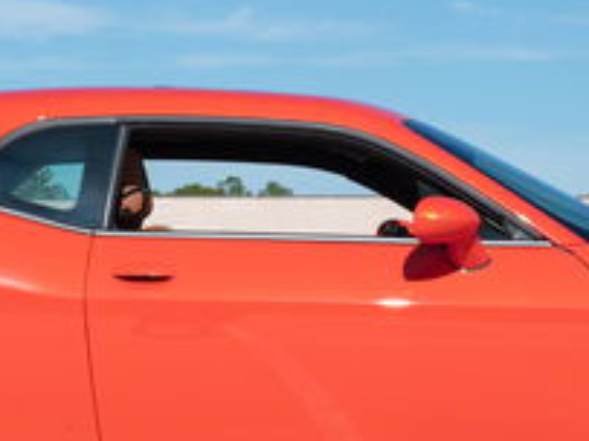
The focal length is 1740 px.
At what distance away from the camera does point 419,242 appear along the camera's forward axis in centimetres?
504

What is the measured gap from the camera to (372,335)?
491 centimetres

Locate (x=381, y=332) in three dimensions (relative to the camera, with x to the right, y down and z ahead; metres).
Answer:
(0.25, 0.32, 4.92)

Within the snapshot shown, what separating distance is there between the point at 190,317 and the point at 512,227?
989 millimetres

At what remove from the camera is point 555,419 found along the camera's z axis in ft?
16.2

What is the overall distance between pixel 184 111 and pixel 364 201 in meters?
0.77

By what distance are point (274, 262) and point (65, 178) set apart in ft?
2.34

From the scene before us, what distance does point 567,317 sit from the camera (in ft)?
16.3

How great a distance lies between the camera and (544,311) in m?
4.95

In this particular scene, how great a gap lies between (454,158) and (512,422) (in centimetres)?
83

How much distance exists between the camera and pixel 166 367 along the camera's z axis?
4927 millimetres

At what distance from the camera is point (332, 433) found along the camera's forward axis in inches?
194

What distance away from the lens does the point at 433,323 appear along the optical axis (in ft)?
16.2

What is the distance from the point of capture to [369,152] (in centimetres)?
535

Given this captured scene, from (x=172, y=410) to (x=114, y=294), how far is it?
0.37m

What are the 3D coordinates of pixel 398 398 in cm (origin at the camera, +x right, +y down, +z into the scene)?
(30, 50, 491)

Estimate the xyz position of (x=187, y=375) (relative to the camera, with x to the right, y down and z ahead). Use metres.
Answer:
(-0.30, 0.44, 4.92)

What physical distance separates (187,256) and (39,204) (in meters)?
0.50
